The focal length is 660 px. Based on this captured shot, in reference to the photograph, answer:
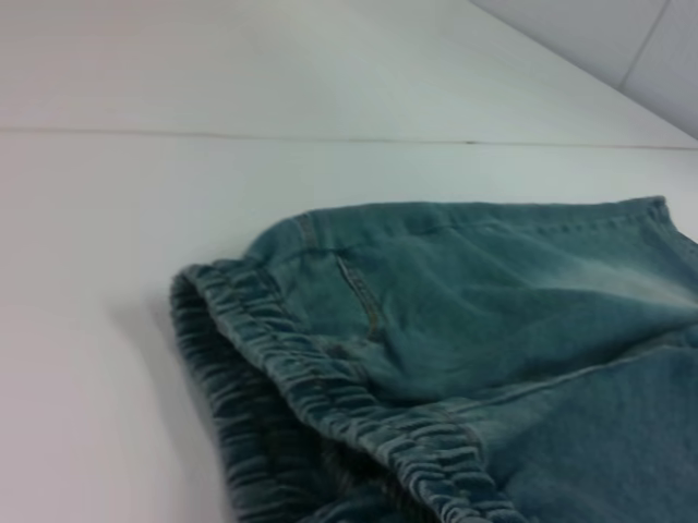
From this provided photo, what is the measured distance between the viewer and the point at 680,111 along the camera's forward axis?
3.285ft

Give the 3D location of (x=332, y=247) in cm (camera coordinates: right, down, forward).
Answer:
(-0.6, -1.0, 42.1)

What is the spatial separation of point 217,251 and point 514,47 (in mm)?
882

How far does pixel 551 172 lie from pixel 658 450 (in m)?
0.386

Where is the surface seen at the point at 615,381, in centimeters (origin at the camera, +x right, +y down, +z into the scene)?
(15.5, 6.7, 38.0)

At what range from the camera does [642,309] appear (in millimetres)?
434

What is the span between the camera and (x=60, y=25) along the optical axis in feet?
2.007

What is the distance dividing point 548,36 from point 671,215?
1.964 ft

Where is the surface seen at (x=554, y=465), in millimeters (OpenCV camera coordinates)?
(102, 97, 324)

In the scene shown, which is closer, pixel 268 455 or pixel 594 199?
pixel 268 455

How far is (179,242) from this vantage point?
39.8cm

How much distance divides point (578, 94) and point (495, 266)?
2.062ft

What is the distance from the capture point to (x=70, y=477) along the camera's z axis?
0.260 meters

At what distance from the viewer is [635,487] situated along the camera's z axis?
0.332 metres

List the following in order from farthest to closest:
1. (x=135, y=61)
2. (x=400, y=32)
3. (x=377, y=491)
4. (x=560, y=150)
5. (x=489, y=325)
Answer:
(x=400, y=32)
(x=560, y=150)
(x=135, y=61)
(x=489, y=325)
(x=377, y=491)

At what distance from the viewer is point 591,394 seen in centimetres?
36.6

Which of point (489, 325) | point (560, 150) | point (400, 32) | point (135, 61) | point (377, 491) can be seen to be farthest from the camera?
point (400, 32)

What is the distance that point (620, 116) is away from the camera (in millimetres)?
963

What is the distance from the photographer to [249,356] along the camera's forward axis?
0.316 m

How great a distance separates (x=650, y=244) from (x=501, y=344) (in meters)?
0.294

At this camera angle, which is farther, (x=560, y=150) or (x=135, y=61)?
(x=560, y=150)

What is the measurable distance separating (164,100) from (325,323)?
0.282 m

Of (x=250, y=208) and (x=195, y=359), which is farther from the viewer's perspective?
(x=250, y=208)
